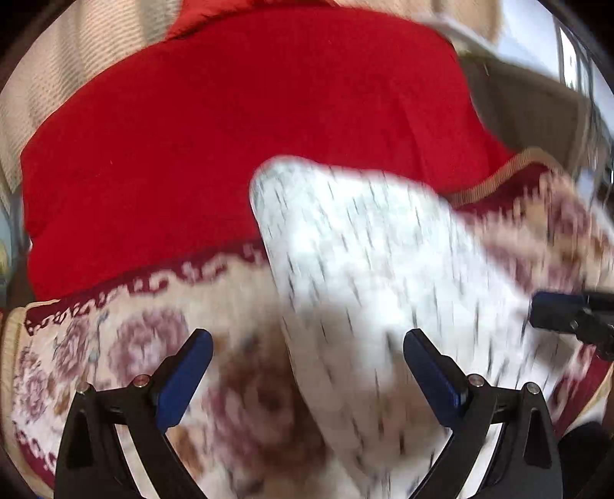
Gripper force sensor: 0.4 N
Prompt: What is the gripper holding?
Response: The gripper doesn't appear to be holding anything, though its right finger is over the white cloth.

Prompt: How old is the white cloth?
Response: Can't tell from a photo.

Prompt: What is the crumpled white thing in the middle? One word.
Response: Cloth.

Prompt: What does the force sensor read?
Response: The gripper force sensor reads 0.4 N.

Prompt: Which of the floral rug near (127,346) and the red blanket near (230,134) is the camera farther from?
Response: It's the red blanket.

